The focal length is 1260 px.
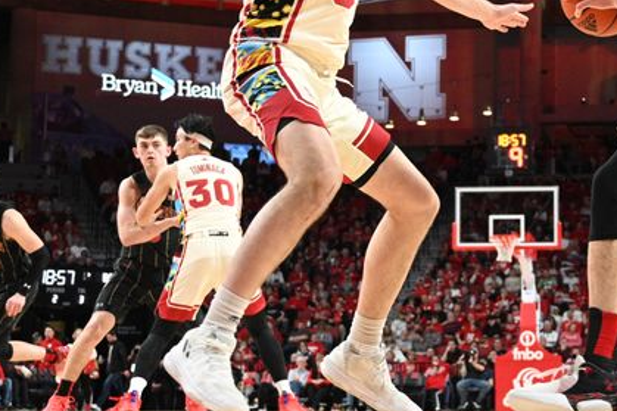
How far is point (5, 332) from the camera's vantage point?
9.56m

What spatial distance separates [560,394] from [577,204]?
2142 centimetres

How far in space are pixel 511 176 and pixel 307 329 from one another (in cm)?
723

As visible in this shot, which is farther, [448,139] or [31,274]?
[448,139]

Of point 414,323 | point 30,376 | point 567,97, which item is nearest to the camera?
point 30,376

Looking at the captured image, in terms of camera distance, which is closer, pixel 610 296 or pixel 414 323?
pixel 610 296

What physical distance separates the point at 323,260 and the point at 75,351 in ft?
49.6

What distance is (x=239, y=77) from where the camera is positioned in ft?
13.8

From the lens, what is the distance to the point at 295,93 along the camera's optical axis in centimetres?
405

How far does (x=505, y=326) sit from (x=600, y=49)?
31.4 feet

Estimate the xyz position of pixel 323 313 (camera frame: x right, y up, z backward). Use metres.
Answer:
(0.25, -1.80, -21.39)

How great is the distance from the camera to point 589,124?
26.4 metres

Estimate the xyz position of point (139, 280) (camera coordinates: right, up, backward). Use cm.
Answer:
(-123, -54, -939)

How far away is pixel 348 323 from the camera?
68.1 feet

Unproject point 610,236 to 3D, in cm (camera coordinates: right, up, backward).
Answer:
(103, -11, -427)

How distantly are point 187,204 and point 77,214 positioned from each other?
1832cm

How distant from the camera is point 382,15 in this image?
29152 millimetres

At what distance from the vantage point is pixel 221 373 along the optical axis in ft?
13.1

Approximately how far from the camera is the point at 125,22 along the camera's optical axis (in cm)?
2935

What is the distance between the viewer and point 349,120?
170 inches

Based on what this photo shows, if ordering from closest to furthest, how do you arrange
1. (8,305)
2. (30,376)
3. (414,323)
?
(8,305) → (30,376) → (414,323)

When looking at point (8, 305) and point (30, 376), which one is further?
point (30, 376)

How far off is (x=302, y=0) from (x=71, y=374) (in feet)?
18.2
